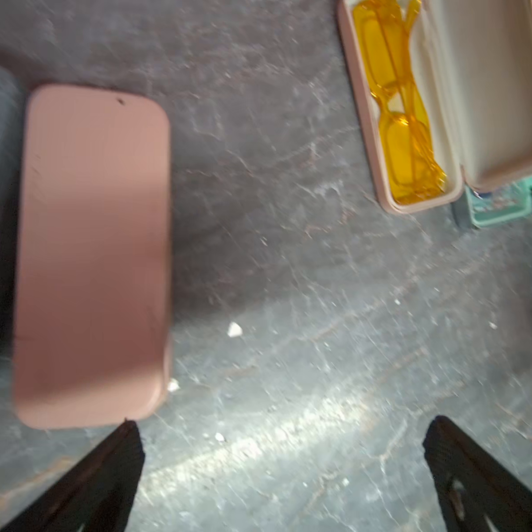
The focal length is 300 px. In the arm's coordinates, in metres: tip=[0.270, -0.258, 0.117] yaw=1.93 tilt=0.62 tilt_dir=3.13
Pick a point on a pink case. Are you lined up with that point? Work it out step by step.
Pink case: pixel (91, 313)
Spot straight below the gripper: (244, 361)
Error right in the image ~ -0.082 m
Error up in the image ~ 0.033 m
Image right, in the arm's axes = (cos(yaw), sin(yaw)) = (cos(1.93), sin(1.93)) = (-0.352, 0.936)
Image up, in the arm's axes = (-sin(yaw), cos(yaw)) = (-0.936, -0.352)
Move = error right * image right + error up * image up = -0.082 * (-0.352, 0.936) + 0.033 * (-0.936, -0.352) = (-0.002, -0.088) m
New position = tip + move = (0.270, -0.258) + (-0.002, -0.088) = (0.268, -0.346) m
Distance to move = sqrt((-0.002)**2 + (-0.088)**2) = 0.088 m
Lined up (within 0.02 m)? 0.088 >= 0.02, so no
